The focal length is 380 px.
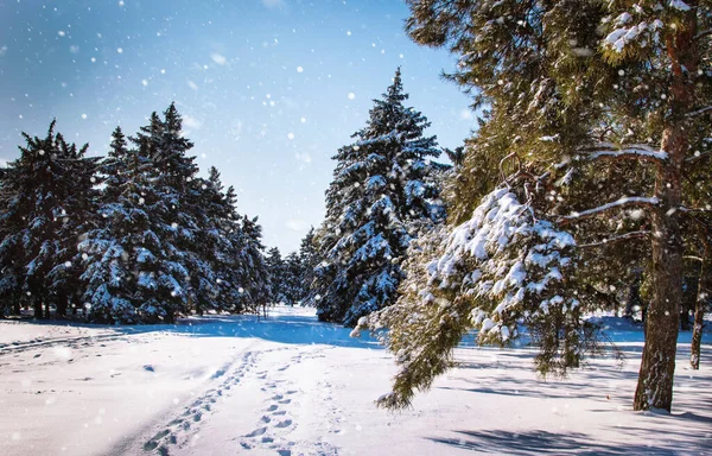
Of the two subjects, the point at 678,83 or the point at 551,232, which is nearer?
the point at 551,232

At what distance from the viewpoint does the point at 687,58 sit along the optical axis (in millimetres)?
4535

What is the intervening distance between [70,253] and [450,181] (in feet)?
83.6

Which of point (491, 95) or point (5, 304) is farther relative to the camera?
point (5, 304)

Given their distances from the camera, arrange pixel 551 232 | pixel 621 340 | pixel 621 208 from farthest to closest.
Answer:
1. pixel 621 340
2. pixel 621 208
3. pixel 551 232

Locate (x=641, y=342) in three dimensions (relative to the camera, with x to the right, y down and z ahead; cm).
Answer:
(1299, 521, 1708)

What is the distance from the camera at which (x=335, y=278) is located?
70.6 ft

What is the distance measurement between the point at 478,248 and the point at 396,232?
602 inches

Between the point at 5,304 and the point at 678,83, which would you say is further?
the point at 5,304

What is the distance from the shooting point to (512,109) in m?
5.35

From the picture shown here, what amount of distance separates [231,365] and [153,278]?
51.5ft

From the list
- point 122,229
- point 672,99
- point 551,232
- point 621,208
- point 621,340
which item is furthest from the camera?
point 122,229

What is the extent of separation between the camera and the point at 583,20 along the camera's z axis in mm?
4211

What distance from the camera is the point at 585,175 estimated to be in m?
4.80

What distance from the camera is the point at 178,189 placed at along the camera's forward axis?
2652 cm

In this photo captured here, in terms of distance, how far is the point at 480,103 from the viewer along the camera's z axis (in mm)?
6148

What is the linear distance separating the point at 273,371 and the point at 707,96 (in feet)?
28.3

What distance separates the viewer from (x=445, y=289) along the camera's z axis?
4.46 meters

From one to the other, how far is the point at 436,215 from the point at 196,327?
14092 mm

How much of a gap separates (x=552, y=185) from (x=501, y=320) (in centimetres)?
216

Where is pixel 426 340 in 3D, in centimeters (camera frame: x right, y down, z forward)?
(83, 132, 443)

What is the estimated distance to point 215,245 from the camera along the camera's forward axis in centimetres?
2917

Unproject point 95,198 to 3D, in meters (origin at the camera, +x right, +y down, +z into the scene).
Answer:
(-17.19, -1.92, 24.77)
